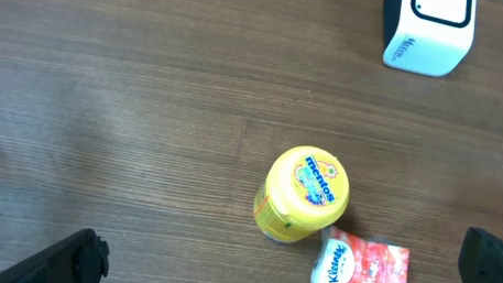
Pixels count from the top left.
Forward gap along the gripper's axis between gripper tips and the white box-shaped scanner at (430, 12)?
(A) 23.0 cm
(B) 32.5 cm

(B) 32.5 cm

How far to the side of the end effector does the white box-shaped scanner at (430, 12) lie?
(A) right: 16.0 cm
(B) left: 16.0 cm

(A) right: 16.0 cm

